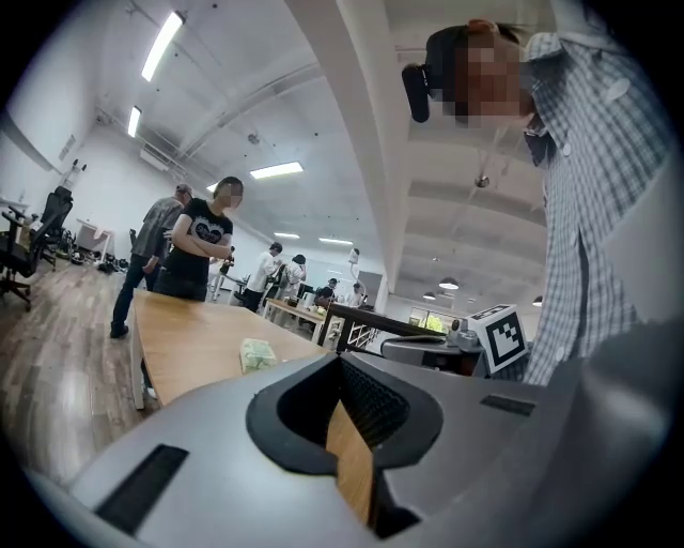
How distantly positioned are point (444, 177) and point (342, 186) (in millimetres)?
2232

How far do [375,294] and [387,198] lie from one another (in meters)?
4.185

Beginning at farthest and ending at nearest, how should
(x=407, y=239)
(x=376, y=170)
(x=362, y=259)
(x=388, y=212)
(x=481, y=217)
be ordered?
(x=362, y=259)
(x=407, y=239)
(x=481, y=217)
(x=388, y=212)
(x=376, y=170)

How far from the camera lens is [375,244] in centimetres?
580.8

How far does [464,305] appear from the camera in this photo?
5.511m

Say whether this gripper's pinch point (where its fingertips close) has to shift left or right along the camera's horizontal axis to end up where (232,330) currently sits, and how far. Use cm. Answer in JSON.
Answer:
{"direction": "left", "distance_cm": 53.7}

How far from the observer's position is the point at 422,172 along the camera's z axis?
2.557m

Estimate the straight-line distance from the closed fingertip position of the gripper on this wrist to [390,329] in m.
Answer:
0.952

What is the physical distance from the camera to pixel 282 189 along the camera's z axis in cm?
431.6

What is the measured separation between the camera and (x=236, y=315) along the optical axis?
0.951 meters

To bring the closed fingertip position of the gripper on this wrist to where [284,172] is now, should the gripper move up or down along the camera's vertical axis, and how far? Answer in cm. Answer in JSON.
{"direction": "up", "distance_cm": 177.2}

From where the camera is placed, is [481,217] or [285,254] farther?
[285,254]

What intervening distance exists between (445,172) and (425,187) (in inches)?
21.66

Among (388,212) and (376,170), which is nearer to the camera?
(376,170)

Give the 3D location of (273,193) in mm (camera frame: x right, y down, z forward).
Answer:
(-2155, -2555, 4564)

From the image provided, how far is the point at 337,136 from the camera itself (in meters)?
2.293

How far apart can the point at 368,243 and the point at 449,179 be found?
367.0 centimetres

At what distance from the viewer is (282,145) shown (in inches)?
105.26

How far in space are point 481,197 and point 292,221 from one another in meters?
6.079

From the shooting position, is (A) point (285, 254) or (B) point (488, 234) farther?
(A) point (285, 254)

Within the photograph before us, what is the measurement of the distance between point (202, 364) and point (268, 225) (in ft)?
22.905

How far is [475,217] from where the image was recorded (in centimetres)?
299.1

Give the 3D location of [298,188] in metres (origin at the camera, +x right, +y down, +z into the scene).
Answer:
(-1.186, -2.370, 4.107)

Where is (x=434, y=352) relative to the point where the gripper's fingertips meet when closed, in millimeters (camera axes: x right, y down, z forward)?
(106, 43, 61)

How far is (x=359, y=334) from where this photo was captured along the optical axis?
88.65 inches

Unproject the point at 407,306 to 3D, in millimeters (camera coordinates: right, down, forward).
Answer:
(2560, 1259, 5915)

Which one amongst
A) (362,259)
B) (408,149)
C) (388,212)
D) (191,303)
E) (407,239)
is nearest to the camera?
(191,303)
